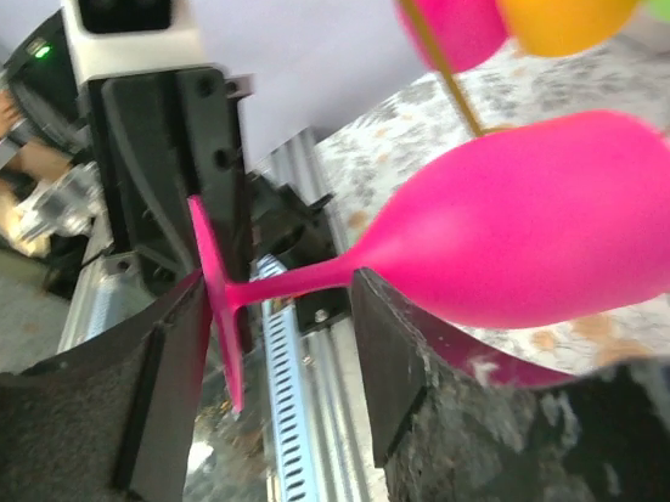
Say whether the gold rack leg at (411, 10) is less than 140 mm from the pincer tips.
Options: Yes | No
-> No
